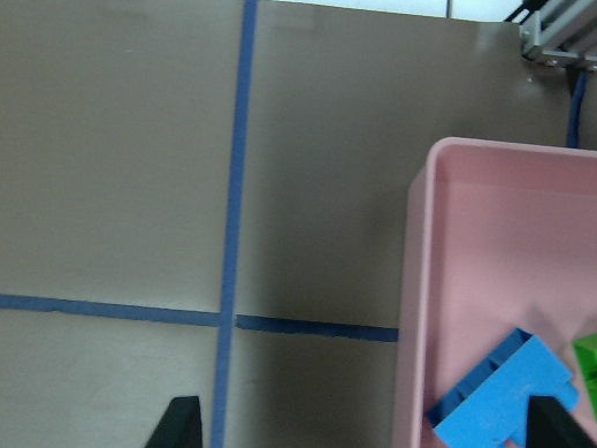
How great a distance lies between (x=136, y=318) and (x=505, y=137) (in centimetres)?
29.8

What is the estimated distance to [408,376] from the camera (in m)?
0.314

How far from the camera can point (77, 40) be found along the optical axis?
0.394 m

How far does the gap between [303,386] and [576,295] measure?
0.209 m

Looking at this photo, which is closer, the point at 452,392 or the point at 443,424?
the point at 443,424

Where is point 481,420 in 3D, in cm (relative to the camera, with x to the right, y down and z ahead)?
(12.0, 12.9, 34.7)

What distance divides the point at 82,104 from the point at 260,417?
25.9 centimetres

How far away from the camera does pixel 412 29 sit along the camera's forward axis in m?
0.389

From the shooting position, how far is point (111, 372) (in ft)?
1.272

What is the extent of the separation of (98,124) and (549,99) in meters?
0.331

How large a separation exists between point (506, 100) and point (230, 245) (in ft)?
0.752

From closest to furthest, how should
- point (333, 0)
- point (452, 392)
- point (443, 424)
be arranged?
point (443, 424)
point (452, 392)
point (333, 0)

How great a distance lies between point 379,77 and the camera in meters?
0.389

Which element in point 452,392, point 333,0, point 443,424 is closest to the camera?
point 443,424

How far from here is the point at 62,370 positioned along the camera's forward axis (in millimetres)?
388

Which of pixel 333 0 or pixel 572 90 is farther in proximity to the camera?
pixel 333 0

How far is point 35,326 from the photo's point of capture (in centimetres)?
38.9

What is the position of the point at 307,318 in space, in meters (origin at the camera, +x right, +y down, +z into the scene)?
(0.007, 0.068, 0.386)

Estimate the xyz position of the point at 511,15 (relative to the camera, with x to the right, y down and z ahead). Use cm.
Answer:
(16.1, -15.8, 39.2)

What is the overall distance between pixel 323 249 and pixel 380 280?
0.047m

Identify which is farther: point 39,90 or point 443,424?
point 39,90

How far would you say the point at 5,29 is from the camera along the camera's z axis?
39.5 cm

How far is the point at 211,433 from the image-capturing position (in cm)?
38.6
